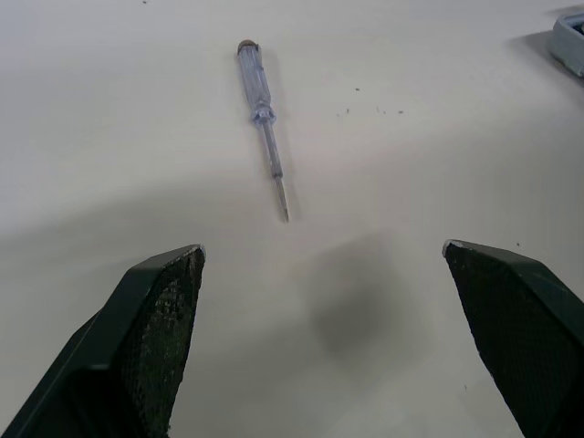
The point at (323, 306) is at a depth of 12.9cm.
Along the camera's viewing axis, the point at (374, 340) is 12.3cm out.
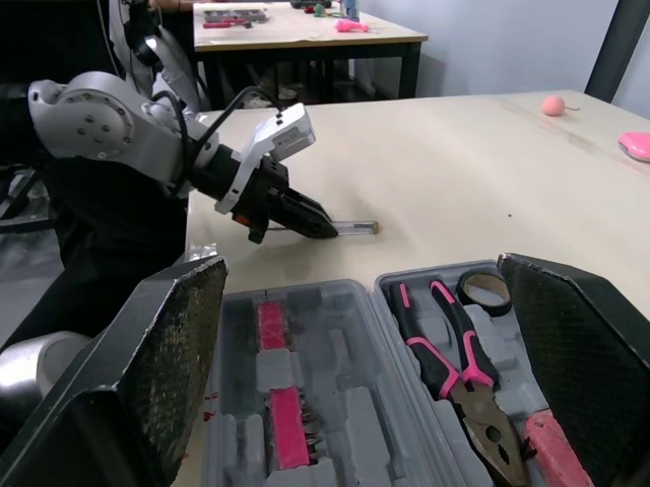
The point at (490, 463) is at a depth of 21.6cm.
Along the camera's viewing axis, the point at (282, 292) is 32.3cm out.
